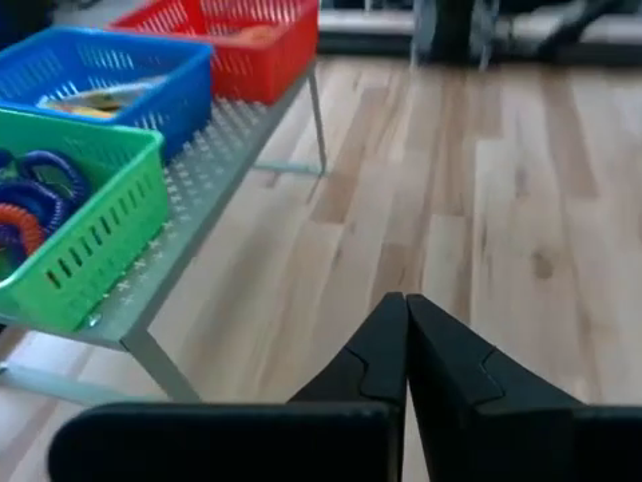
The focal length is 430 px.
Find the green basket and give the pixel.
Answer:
(59,220)

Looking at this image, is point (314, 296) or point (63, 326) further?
point (314, 296)

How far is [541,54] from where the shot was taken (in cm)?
63.7

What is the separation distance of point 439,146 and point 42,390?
467 millimetres

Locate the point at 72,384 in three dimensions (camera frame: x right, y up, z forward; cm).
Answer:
(-20.0, -11.7, 36.8)

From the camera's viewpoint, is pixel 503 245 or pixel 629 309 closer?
pixel 629 309

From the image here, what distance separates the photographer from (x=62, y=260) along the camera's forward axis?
0.209 m

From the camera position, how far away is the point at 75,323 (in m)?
0.230

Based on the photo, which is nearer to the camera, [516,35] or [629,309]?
[629,309]

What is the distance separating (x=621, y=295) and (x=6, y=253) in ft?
1.463

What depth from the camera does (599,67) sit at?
61.4cm

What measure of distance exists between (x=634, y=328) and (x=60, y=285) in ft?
1.312

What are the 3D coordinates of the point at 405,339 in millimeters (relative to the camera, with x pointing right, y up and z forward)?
(16, -18, 79)

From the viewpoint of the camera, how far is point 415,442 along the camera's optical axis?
29.9cm

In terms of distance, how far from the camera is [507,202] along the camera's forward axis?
445mm

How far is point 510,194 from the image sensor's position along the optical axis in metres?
0.453

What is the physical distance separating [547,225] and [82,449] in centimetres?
45.4

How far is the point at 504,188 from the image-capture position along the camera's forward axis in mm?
462
